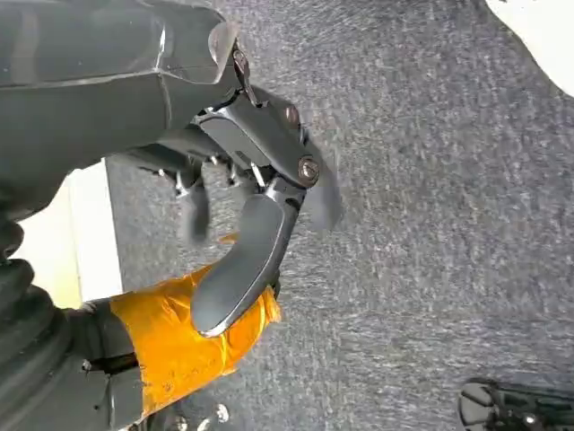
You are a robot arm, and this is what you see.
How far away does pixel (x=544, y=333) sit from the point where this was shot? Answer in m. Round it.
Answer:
0.52
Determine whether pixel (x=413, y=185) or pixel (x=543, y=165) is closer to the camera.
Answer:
pixel (x=543, y=165)
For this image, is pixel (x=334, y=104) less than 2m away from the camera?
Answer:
yes
